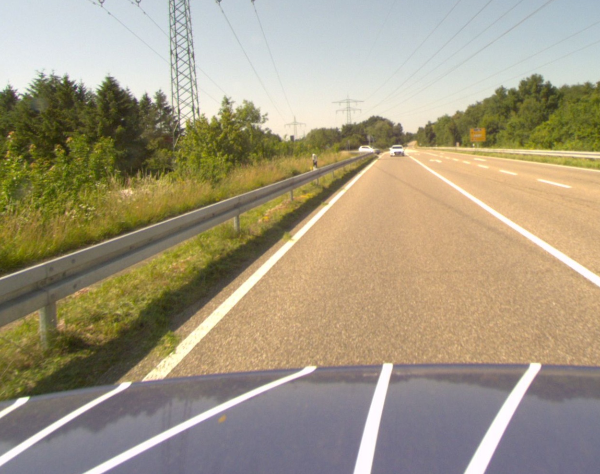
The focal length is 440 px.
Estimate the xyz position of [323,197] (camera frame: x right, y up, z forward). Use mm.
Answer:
(797, 1200, 13470)

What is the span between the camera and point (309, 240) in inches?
319

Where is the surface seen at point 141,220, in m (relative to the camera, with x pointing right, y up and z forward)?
(-3.57, 0.47, 11.39)

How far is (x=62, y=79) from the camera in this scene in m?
61.7

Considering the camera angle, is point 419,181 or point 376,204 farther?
point 419,181

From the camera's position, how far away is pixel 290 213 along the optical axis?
421 inches

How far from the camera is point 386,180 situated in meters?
18.8

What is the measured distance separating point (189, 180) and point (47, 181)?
5439mm

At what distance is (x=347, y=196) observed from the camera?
45.5 ft

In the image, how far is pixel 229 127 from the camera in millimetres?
25945

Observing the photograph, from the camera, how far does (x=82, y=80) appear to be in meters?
59.0

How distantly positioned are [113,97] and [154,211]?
47172 millimetres

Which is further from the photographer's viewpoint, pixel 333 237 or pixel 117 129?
pixel 117 129

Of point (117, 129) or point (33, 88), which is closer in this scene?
point (117, 129)

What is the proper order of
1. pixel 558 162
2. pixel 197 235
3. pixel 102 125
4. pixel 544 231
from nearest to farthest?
pixel 197 235 < pixel 544 231 < pixel 558 162 < pixel 102 125

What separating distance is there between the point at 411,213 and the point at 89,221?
264 inches

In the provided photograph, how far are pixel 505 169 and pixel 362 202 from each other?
1499cm

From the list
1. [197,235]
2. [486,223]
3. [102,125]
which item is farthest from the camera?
[102,125]

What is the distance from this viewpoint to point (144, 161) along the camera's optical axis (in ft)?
185

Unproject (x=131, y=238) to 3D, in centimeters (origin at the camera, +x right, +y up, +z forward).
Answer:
(-349, 7, 1066)

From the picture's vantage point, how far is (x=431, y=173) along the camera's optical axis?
22.8 meters

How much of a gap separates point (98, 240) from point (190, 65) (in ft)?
124

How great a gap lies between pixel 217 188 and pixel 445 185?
8.75 meters
